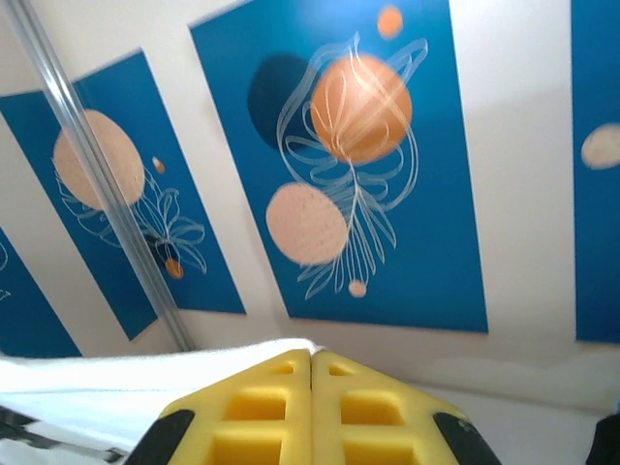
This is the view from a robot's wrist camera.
<question>depth of the spot at <124, 101></question>
<answer>About 788 millimeters</answer>
<question>Say the depth of the spot at <589, 212>.</question>
<answer>About 501 millimeters</answer>
<question>Between the spot at <480, 420> and the spot at <583, 236>, how far is it?</question>
<answer>About 351 millimeters</answer>
<question>Could you work out the distance between the spot at <604, 271> and the spot at <43, 90>?</question>
<answer>About 1095 millimeters</answer>
<question>Please tell me whether the spot at <452, 291> or the spot at <43, 90> is farther from the camera.</question>
<answer>The spot at <43, 90></answer>
<question>What depth does the camera see the spot at <604, 271> at?</question>
<answer>About 524 millimeters</answer>
